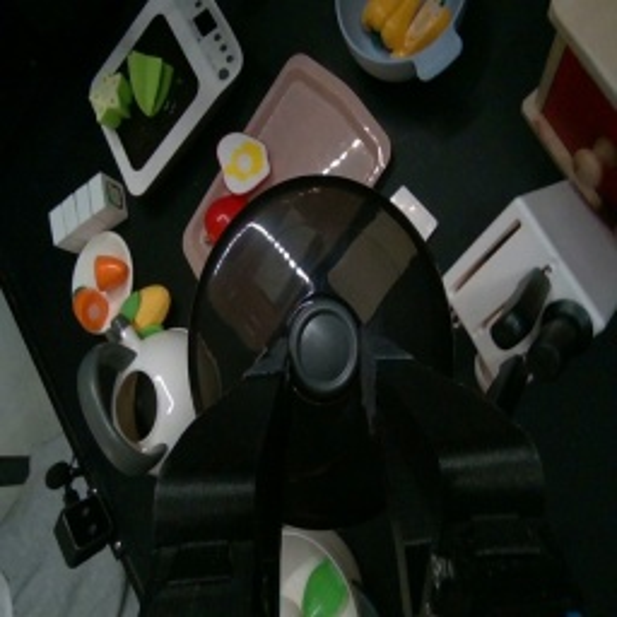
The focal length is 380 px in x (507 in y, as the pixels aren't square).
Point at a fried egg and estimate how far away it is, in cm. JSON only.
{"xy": [244, 162], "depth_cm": 40.5}
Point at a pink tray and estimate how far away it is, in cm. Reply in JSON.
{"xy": [302, 124], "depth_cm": 41.3}
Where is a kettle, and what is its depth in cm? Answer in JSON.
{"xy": [145, 389], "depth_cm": 38.0}
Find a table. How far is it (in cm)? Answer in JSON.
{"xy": [495, 148], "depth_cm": 34.2}
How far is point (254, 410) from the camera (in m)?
0.093
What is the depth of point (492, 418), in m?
0.082
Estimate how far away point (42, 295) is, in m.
0.526
